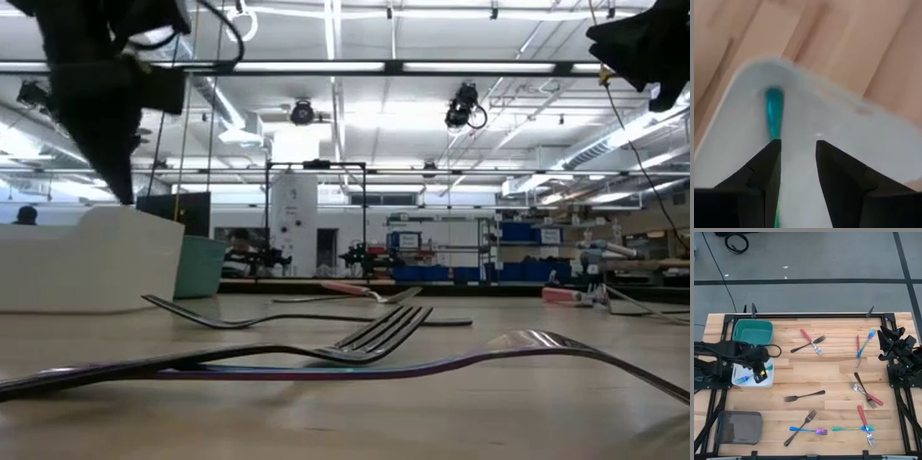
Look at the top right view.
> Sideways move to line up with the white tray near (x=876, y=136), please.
Right 87 mm
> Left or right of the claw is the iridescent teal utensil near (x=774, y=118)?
Left
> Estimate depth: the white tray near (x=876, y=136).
Approx. 213 mm
